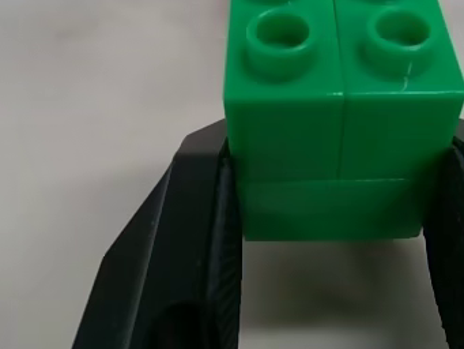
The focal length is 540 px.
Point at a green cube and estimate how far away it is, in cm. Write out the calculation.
Position in the image: (283, 72)
Edges: (226, 62), (339, 62)
Apparent span = 339 − 226 = 113 px
True span ≈ 1.6 cm
Distance = focal length × true span / apparent span = 540 × 1.6 / 113 = 7.6 cm
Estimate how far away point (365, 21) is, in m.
0.081
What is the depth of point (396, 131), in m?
0.076
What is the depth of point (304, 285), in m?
0.087
